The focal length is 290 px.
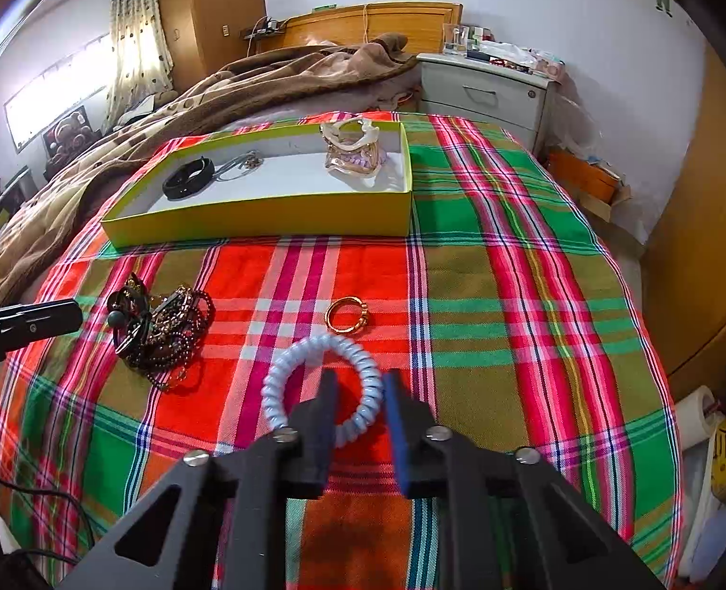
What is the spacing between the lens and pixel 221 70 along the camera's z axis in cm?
101.0

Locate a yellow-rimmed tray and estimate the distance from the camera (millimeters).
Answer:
(266, 219), 180 millimeters

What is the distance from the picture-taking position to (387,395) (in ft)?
0.340

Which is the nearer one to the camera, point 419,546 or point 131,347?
point 419,546

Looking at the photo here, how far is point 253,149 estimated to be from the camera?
11.03 inches

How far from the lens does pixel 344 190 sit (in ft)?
0.738

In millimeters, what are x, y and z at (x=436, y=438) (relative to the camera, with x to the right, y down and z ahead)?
(21, 40, 73)

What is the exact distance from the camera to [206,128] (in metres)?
0.480

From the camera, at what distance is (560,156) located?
769 millimetres

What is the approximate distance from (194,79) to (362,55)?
1613 mm

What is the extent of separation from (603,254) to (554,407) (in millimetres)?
146

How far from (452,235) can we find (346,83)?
2.091 feet

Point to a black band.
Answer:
(188,178)

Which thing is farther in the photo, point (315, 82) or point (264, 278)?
point (315, 82)

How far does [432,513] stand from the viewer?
0.086 m

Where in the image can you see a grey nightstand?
(484, 95)

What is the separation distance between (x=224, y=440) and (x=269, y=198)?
5.40 inches

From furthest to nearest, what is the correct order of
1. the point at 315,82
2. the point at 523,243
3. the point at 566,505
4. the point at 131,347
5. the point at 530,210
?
1. the point at 315,82
2. the point at 530,210
3. the point at 523,243
4. the point at 131,347
5. the point at 566,505

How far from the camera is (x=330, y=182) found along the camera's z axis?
23.5 centimetres

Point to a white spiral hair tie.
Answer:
[371,388]

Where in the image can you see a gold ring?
(347, 315)

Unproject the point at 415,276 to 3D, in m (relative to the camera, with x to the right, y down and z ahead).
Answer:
(0.030, -0.011, 0.164)
